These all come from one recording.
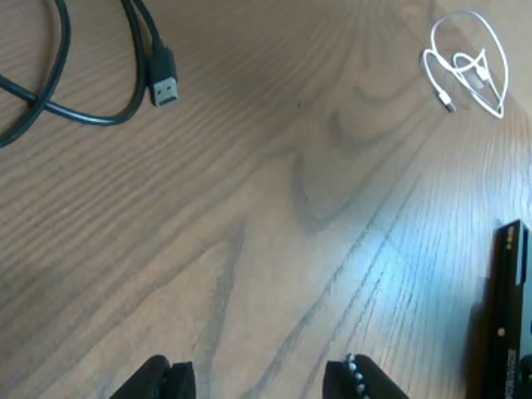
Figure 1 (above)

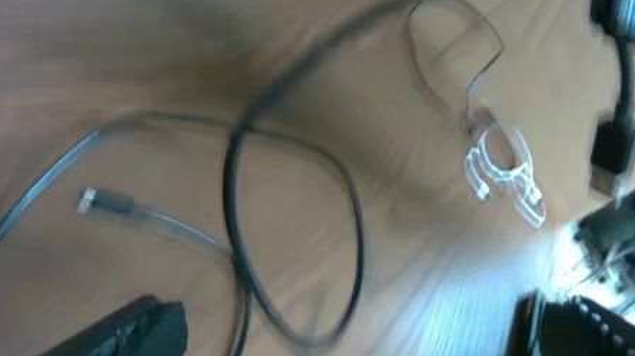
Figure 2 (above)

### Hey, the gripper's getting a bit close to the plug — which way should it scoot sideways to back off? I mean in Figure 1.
right

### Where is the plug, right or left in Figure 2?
right

